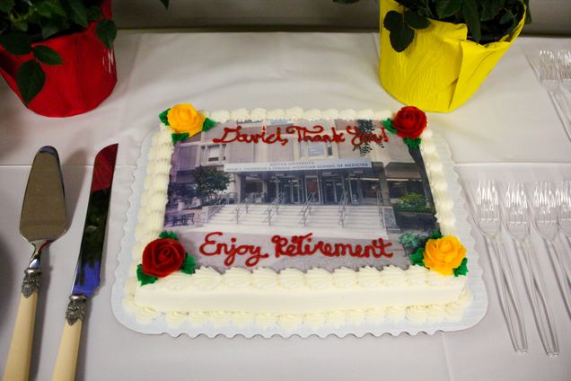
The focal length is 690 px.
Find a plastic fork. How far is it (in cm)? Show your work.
Pixel: (531, 265)
Opposite edges: (509, 184), (552, 355)
Size in the image = √((552 − 509)² + (355 − 184)²) = 176 px
Physical size ≈ 15.8 cm
Depth = focal length × physical size / size in the image = 690 × 15.8 / 176 = 61.9 cm
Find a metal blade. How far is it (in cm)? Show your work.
Pixel: (95, 223)
Opposite edges: (83, 295), (108, 146)
Size in the image = √((108 − 83)² + (295 − 146)²) = 151 px
Physical size ≈ 13.7 cm
Depth = focal length × physical size / size in the image = 690 × 13.7 / 151 = 62.6 cm
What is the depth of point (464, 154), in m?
0.702
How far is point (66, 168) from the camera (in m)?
0.673
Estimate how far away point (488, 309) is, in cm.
59.6
